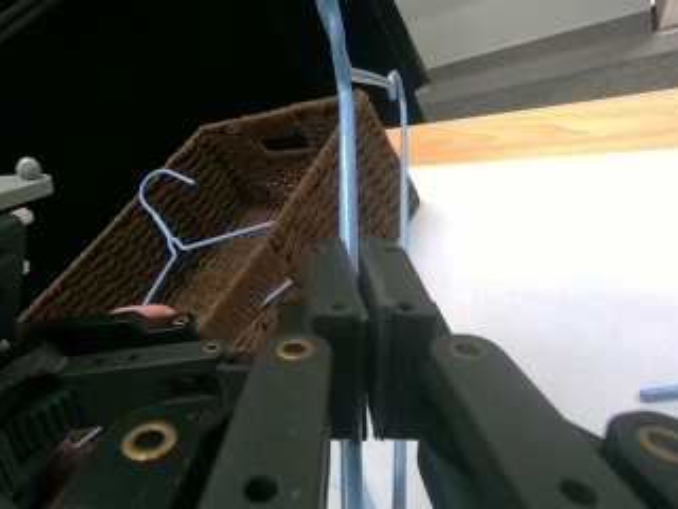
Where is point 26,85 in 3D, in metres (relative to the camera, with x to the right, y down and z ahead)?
(-0.729, -0.394, 1.019)

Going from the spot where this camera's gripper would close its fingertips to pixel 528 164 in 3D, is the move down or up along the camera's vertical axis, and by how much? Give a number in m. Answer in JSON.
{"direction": "up", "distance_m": 0.081}

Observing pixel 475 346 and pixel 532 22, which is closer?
pixel 475 346

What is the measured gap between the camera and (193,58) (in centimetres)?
124.5

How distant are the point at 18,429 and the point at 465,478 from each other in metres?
0.113

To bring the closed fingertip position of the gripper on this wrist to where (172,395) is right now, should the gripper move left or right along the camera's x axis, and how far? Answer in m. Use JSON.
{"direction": "left", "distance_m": 0.052}

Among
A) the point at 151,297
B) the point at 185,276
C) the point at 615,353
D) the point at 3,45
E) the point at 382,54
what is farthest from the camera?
the point at 382,54

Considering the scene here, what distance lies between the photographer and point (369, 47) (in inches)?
57.11

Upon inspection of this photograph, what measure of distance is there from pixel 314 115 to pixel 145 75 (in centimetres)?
97.4

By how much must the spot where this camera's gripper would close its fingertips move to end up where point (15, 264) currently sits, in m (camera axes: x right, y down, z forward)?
(-0.086, -0.004, 0.002)

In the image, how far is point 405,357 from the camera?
7.9 cm

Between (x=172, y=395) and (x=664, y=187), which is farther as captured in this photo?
(x=664, y=187)

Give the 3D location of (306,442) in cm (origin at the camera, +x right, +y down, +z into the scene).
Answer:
(-0.4, 2.1, 5.2)

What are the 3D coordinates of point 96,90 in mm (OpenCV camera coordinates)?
(-606, -410, 1105)

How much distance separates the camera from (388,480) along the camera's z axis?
27.5cm

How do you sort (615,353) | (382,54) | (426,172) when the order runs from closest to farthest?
(615,353) < (426,172) < (382,54)

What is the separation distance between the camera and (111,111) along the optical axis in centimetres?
113.4

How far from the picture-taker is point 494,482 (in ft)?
0.168

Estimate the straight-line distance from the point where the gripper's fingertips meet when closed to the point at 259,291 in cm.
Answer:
20.2

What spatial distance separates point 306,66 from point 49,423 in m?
1.420

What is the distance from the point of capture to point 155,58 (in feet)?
3.876

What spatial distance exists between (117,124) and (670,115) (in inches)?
45.52

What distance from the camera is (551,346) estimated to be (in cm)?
28.0

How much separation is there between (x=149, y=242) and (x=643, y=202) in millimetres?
453

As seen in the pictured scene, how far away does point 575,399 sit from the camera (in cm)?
25.5

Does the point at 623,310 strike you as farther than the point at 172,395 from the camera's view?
Yes

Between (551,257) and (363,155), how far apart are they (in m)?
0.154
